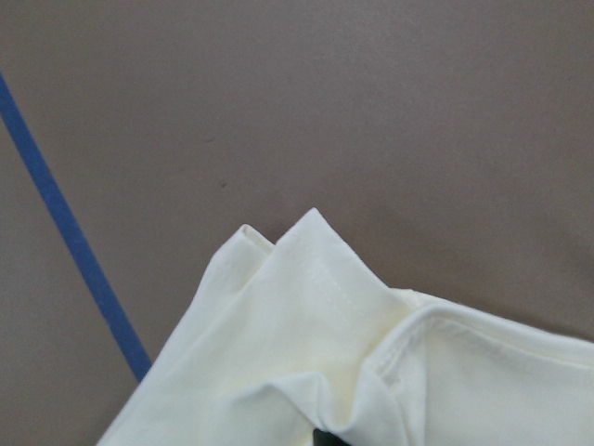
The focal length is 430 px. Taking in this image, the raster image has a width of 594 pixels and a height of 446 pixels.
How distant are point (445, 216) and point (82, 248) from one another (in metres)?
0.166

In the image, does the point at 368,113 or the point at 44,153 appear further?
the point at 44,153

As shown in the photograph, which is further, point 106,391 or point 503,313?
point 106,391

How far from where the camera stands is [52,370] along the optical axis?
7.95 inches

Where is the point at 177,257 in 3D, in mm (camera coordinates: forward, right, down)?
(194, -54, 16)

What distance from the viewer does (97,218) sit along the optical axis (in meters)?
0.204

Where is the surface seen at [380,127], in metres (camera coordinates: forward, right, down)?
(0.181, 0.034, -0.039)

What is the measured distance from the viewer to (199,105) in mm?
198

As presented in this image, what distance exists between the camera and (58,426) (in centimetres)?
19.8

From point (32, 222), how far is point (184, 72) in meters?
0.105

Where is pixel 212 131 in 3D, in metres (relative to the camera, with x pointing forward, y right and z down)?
(0.196, -0.039, -0.041)

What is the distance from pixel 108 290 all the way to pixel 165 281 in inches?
1.17

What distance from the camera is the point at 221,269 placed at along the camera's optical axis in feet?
0.604

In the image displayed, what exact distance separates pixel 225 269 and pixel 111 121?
0.093m

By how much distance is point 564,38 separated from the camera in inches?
6.64

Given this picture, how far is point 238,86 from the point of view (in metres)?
0.195

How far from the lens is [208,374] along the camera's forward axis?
0.572 ft

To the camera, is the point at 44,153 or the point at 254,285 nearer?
the point at 254,285

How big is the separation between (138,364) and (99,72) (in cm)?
14.1

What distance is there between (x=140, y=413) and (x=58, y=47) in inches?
7.12

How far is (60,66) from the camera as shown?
21.5 centimetres
